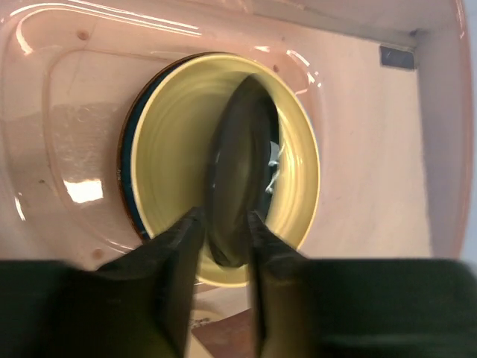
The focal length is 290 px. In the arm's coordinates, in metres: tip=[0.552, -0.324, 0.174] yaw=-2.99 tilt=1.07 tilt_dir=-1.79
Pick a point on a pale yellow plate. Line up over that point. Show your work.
Pale yellow plate: pixel (171, 171)
Spot straight below the gripper: (164, 211)
Offset right in the image ≈ 0.007 m
Offset up in the image ≈ 0.030 m
Image right, in the arm's axes = (cos(yaw), sin(yaw)) = (cos(-2.99), sin(-2.99)) = (-0.989, -0.151)
Image up, in the arm's axes = (-sin(yaw), cos(yaw)) = (0.151, -0.989)
Move = offset right * image right + offset up * image up = 0.007 * (-0.989, -0.151) + 0.030 * (0.151, -0.989) = (-0.002, -0.031) m
Goal = tip + move = (0.552, -0.324) + (-0.002, -0.031) = (0.550, -0.355) m
Distance to move = sqrt((-0.002)^2 + (-0.031)^2) = 0.031 m
Lined up to begin with (within 0.02 m)? 0.031 >= 0.02, so no
